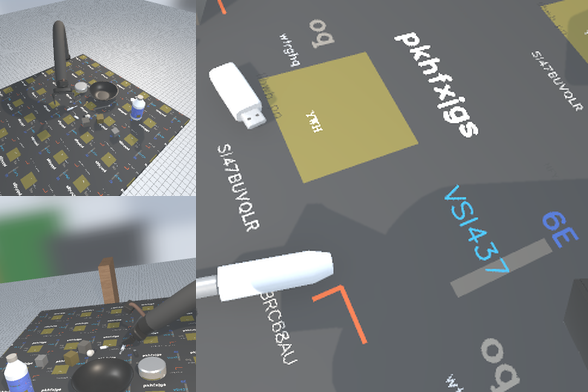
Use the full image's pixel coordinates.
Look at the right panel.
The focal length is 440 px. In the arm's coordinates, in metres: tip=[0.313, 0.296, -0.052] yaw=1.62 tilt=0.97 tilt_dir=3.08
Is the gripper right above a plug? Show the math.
Plug: at (253, 278)
Spot straight below the gripper: (358, 323)
Gap right in the image ≈ -0.037 m
Gap up in the image ≈ 0.011 m
Image right, in the arm's axes = (cos(yaw), sin(yaw)) = (cos(1.62), sin(1.62)) = (-0.049, 0.999)
Image up, in the arm's axes = (-sin(yaw), cos(yaw)) = (-0.999, -0.049)
Move = gap right × image right + gap up × image up = -0.037 × (-0.049, 0.999) + 0.011 × (-0.999, -0.049) = (-0.009, -0.038) m
Target = tip + move = (0.313, 0.296) + (-0.009, -0.038) = (0.304, 0.258) m
Length of the move = √((-0.009)² + (-0.038)²) = 0.039 m
Lined up (within 0.02 m)? 0.039 ≥ 0.02, so no
